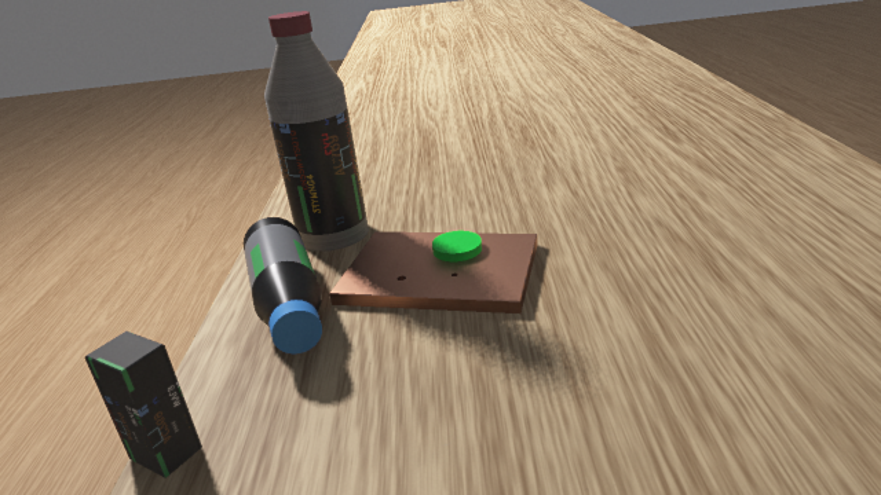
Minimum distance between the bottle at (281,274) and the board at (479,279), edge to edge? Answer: 1 cm
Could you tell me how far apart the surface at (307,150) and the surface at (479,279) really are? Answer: 17 cm
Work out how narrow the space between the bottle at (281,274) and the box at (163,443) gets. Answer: 7 cm
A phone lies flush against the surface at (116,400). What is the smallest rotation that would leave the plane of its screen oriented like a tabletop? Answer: 90°
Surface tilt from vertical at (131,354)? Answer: 89°
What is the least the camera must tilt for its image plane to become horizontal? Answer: 63°
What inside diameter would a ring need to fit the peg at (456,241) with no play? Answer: 4 cm
